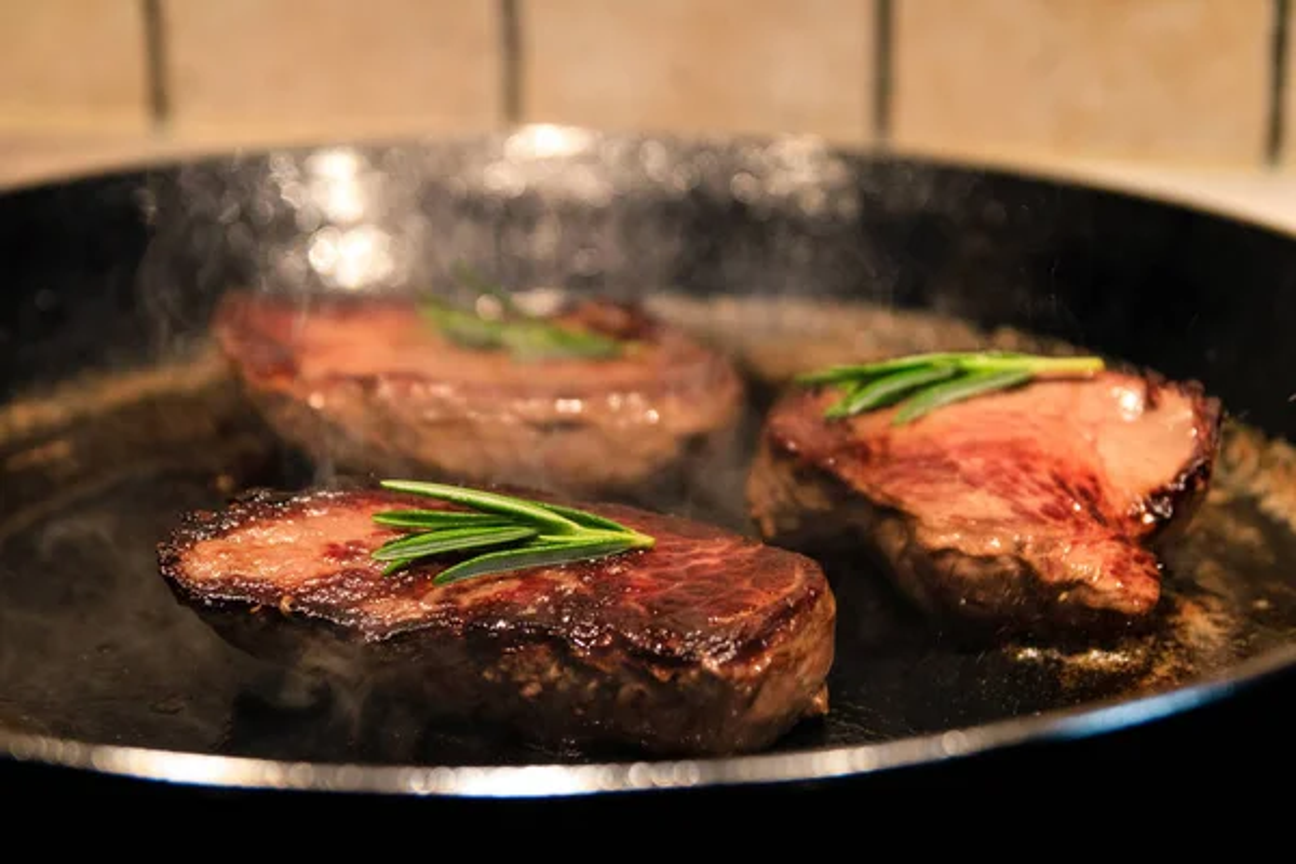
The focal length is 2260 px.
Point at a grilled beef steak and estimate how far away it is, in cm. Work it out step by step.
Position in the image: (523, 627)
Edge pixels: (160, 562), (828, 666)
Size in the image = sqrt((828 - 160)^2 + (666 - 562)^2) = 676 px
Real size ≈ 10.7 cm
Depth = focal length * real size / size in the image = 2260 * 10.7 / 676 = 35.8 cm
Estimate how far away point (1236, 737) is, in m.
0.312
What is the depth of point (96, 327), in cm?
52.2
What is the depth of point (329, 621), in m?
0.356
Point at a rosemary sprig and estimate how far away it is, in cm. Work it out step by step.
Position in the image: (936, 381)
Edge pixels: (800, 383), (1102, 361)
Size in the image = sqrt((1102 - 800)^2 + (383 - 361)^2) = 303 px
Real size ≈ 5.7 cm
Depth = focal length * real size / size in the image = 2260 * 5.7 / 303 = 42.5 cm
